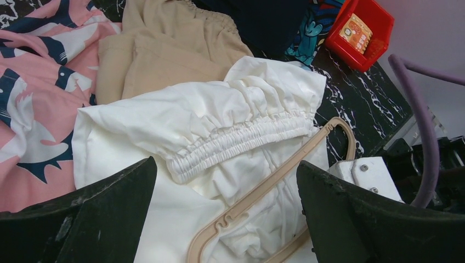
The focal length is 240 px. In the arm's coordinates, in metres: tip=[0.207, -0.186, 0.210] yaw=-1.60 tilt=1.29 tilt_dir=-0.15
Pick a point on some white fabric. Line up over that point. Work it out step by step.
White fabric: pixel (220, 130)
Where the gripper would land: (178, 191)
Gap right in the image ≈ 0.039 m
Gap up in the image ≈ 0.073 m
Image right, in the arm's axes = (cos(yaw), sin(yaw)) = (cos(-1.60), sin(-1.60)) = (-0.029, -1.000)
Image up, in the arm's axes = (-sin(yaw), cos(yaw)) = (1.000, -0.029)
Move = gap right · image right + gap up · image up = 0.039 · (-0.029, -1.000) + 0.073 · (1.000, -0.029) = (0.072, -0.041) m
Target = tip + move = (0.207, -0.186) + (0.072, -0.041) = (0.279, -0.227) m
Length of the move = √(0.072² + (-0.041)²) = 0.083 m
Already lined up (within 0.02 m)? 0.083 ≥ 0.02, so no
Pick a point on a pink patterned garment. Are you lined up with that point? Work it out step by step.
Pink patterned garment: pixel (49, 42)
Where the gripper would land: (178, 191)
Gap right in the image ≈ -0.174 m
Gap up in the image ≈ 0.180 m
Image right, in the arm's axes = (cos(yaw), sin(yaw)) = (cos(-1.60), sin(-1.60)) = (-0.029, -1.000)
Image up, in the arm's axes = (-sin(yaw), cos(yaw)) = (1.000, -0.029)
Move = gap right · image right + gap up · image up = -0.174 · (-0.029, -1.000) + 0.180 · (1.000, -0.029) = (0.185, 0.169) m
Target = tip + move = (0.207, -0.186) + (0.185, 0.169) = (0.392, -0.017) m
Length of the move = √(0.185² + 0.169²) = 0.251 m
Lined up (within 0.02 m)? 0.251 ≥ 0.02, so no
